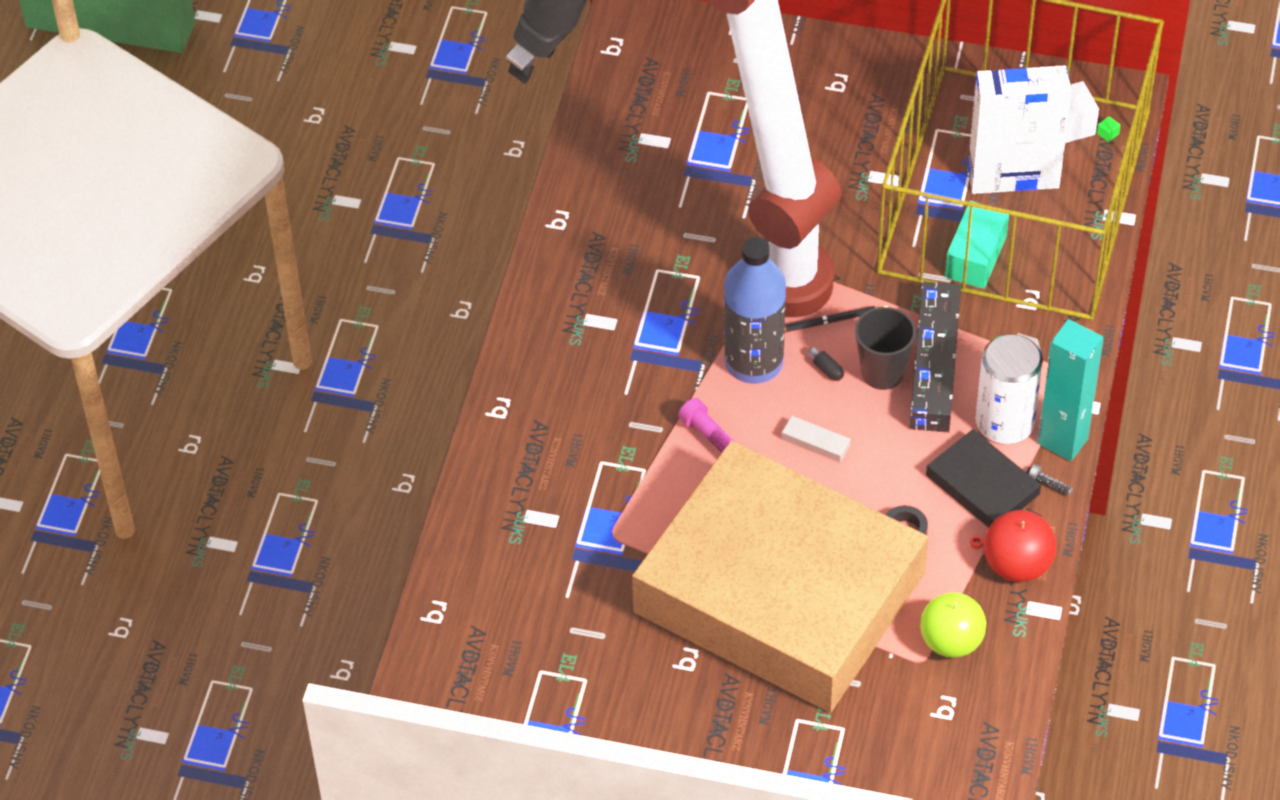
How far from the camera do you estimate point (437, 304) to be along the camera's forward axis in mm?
5103

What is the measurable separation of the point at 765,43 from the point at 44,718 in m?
1.667

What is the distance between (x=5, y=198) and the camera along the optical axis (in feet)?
15.230

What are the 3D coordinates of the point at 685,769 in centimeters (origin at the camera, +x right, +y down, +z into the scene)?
(4.4, 35.9, 331.1)

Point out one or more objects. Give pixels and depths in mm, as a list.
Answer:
- plug [826, 364]: 3826 mm

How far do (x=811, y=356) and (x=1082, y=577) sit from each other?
108.8 cm

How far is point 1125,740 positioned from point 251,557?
125.3 cm

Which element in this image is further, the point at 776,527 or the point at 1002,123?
the point at 1002,123

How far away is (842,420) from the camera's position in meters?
3.802

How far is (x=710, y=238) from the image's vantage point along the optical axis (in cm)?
396.3

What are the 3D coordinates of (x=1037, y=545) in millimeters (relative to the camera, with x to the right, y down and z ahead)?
(423, 155, 3625)

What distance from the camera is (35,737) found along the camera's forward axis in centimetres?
467.3

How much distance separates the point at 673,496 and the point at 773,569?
0.635 feet

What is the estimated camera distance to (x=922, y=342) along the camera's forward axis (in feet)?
12.537

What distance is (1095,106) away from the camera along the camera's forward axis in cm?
401.1

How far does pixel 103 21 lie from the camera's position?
17.673 feet

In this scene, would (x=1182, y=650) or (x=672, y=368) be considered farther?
(x=1182, y=650)

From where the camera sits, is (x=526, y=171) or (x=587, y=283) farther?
(x=526, y=171)
